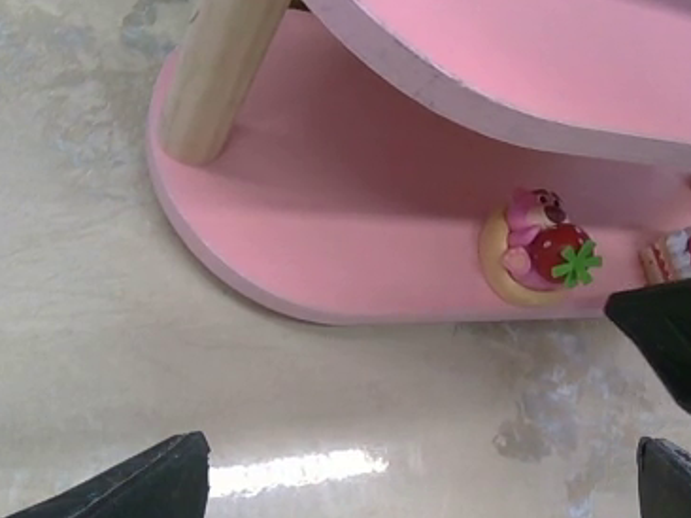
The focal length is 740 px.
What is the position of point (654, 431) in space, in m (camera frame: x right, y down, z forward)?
(0.192, 0.107, 0.431)

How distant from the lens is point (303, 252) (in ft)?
1.18

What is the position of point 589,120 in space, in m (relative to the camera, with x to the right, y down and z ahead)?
(0.075, -0.043, 0.221)

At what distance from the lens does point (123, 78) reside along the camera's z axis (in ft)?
1.29

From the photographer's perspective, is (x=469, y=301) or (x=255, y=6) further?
(x=469, y=301)

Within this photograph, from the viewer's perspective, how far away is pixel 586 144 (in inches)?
8.92

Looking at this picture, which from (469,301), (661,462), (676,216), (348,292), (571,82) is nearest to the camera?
(661,462)

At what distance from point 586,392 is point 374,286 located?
0.512ft

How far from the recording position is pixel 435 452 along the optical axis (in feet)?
1.21

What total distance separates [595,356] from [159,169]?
271mm

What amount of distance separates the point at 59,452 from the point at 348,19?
210 mm

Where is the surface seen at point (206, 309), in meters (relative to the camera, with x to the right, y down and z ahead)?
(-0.064, 0.024, 0.359)

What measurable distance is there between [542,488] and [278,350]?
16.2 centimetres

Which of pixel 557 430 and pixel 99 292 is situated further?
pixel 557 430

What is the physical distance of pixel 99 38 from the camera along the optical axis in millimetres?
399

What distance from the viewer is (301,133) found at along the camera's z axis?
15.22 inches

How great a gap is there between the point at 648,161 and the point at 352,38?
111 millimetres

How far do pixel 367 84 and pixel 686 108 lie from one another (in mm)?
207

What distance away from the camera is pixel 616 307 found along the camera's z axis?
0.36m

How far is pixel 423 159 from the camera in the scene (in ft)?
1.35

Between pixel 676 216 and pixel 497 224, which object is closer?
pixel 497 224

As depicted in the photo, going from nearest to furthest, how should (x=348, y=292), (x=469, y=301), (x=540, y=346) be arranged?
1. (x=348, y=292)
2. (x=469, y=301)
3. (x=540, y=346)

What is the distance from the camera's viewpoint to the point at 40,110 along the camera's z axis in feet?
1.22
